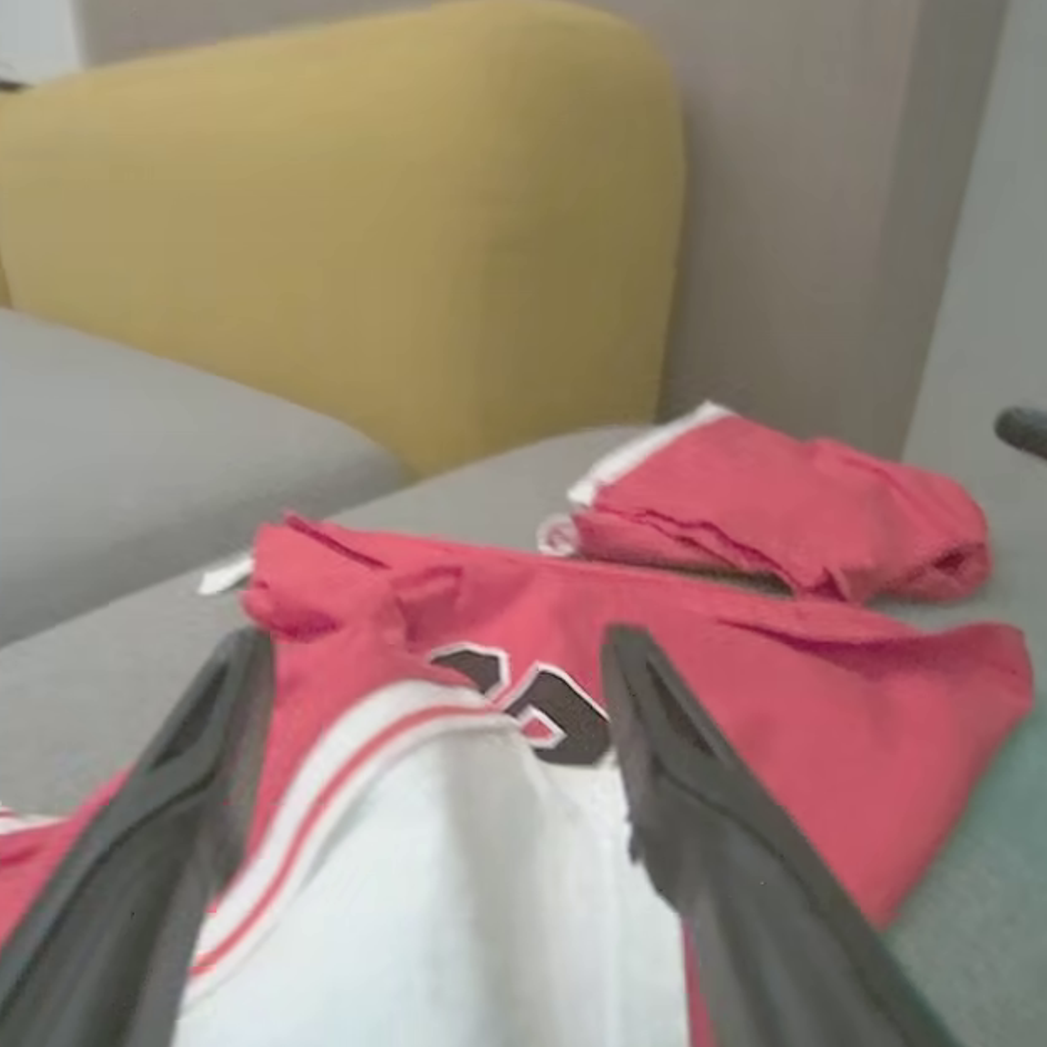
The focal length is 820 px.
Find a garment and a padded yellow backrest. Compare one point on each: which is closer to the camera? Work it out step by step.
Garment: pixel (718, 497), depth: about 39.8 cm
Padded yellow backrest: pixel (344, 208), depth: about 74.9 cm
Comparison: 39.8 < 74.9
Answer: garment
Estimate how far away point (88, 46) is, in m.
1.548
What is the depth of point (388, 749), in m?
0.187
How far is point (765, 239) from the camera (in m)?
0.797
